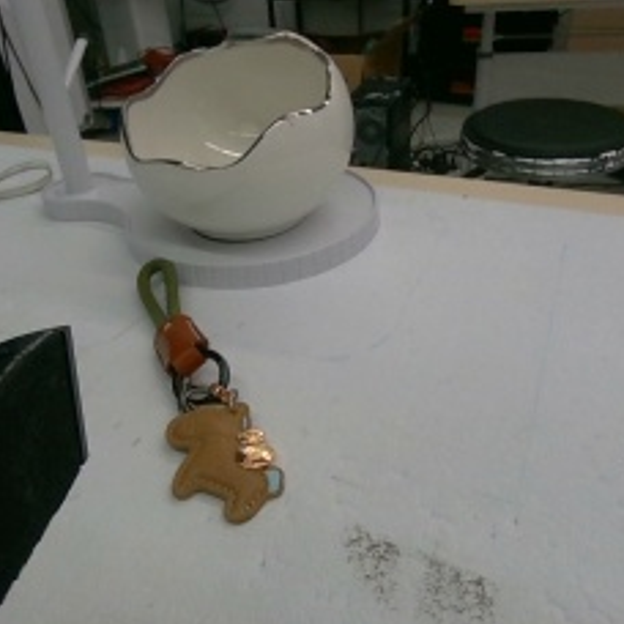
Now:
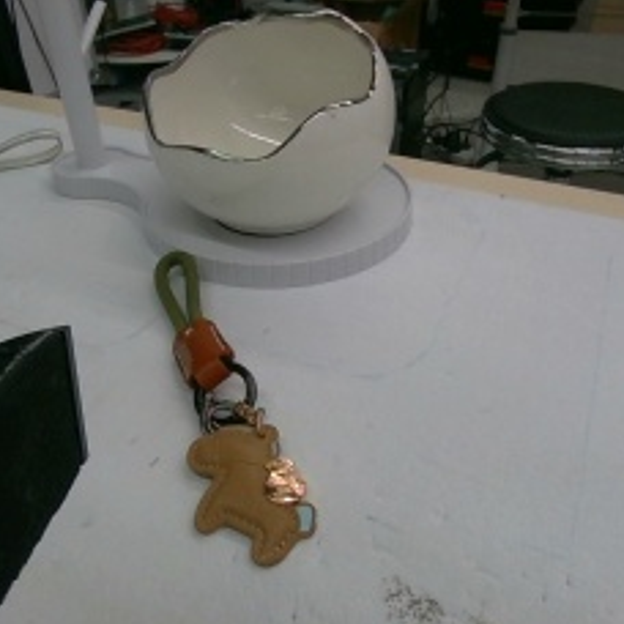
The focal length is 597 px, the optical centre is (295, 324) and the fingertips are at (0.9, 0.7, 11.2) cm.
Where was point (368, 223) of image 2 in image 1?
[335, 225]
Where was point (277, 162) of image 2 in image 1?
[243, 169]
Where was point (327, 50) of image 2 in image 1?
[286, 68]
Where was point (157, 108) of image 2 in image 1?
[134, 129]
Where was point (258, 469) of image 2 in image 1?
[230, 440]
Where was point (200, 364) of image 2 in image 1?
[178, 352]
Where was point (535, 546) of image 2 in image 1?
[485, 493]
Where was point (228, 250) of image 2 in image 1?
[205, 255]
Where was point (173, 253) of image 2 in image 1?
[154, 260]
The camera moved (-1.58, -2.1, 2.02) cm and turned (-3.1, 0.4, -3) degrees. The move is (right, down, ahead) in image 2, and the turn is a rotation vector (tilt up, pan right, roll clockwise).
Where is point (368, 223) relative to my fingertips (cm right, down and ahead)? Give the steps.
Same point in image 1: (335, 225)
Lens distortion: small
Without the rotation = (335, 225) rotated by (3.1, -0.4, 3) degrees = (337, 194)
Shift in x = 337 - 368 = -31 px
Pixels from centre = 337 - 295 = 42 px
Depth = (focal length * move right - pixels from centre * move ahead) / shift = (597 * (-1.58) - 42 * 2.02) / (-31) = (-943.26 - 84.84) / (-31) = -1028.1 / (-31) = 33.2 cm
Right of the camera = (x - centre x) * depth / focal length = (368 - 295) * 33.2 / 597 = 4.1 cm
Down from the camera = (y - centre y) * depth / focal length = (223 - 324) * 33.2 / 597 = -5.6 cm
Offset = (right, down, depth) - fingertips = (4.1, -5.6, 33.2) - (0.9, 0.7, 11.2) = (3.2, -6.3, 22.0) cm
Between the fingers? no
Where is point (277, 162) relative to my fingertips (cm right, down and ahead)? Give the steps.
Same point in image 1: (243, 169)
Lens distortion: small
Without the rotation = (243, 169) rotated by (3.1, -0.4, 3) degrees = (247, 131)
Shift in y = 131 - 162 = -31 px
Pixels from centre = 131 - 324 = -193 px
Depth = (focal length * move down - pixels from centre * move ahead) / shift = (597 * (-2.1) - (-193) * 2.02) / (-31) = (-1253.7 - (-389.86)) / (-31) = -863.84 / (-31) = 27.9 cm
Right of the camera = (x - centre x) * depth / focal length = (277 - 295) * 27.9 / 597 = -0.8 cm
Down from the camera = (y - centre y) * depth / focal length = (162 - 324) * 27.9 / 597 = -7.6 cm
Offset = (right, down, depth) - fingertips = (-0.8, -7.6, 27.9) - (0.9, 0.7, 11.2) = (-1.7, -8.3, 16.7) cm
Between the fingers? no
